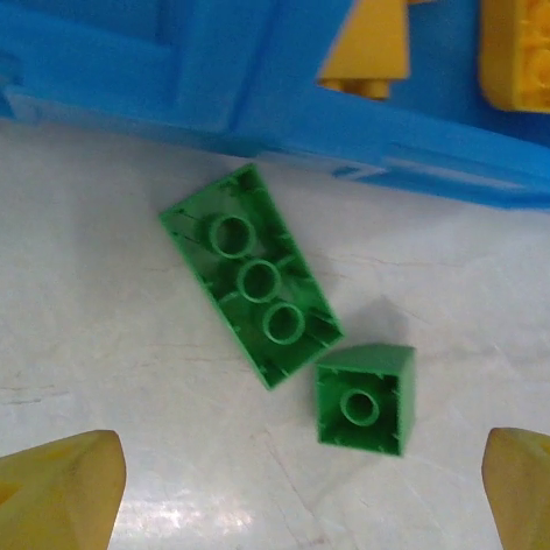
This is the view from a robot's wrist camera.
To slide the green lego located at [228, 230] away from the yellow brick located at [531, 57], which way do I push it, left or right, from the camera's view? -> Left
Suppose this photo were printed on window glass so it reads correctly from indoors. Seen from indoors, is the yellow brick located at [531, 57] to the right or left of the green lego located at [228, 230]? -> Right
